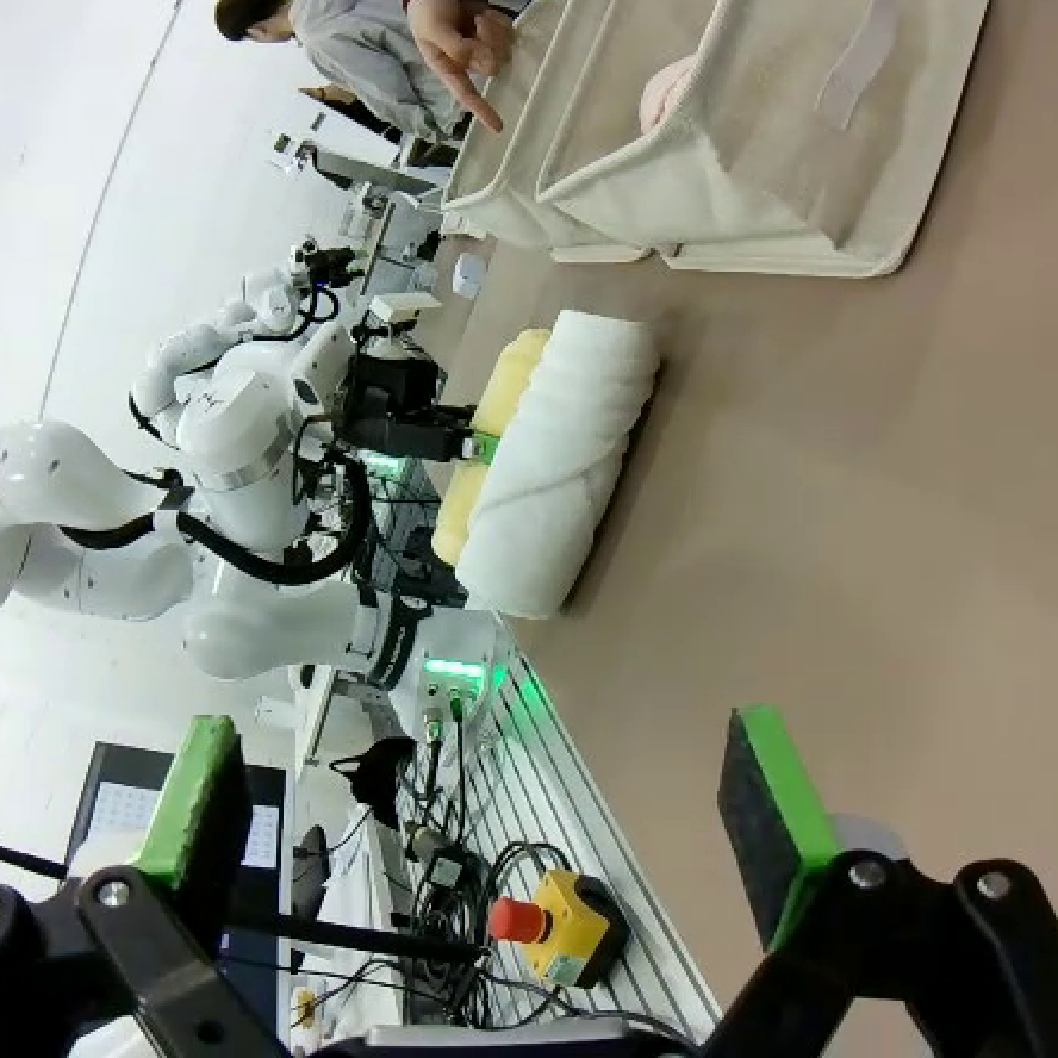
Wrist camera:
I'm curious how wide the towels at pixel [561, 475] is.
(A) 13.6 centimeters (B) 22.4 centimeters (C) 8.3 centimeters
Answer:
C
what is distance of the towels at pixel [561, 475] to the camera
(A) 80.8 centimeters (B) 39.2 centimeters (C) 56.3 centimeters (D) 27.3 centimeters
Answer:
C
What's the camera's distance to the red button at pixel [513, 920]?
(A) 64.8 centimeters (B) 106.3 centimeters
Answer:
A
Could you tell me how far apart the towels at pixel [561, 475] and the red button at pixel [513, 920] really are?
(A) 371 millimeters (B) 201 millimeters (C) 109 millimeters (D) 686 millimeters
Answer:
A
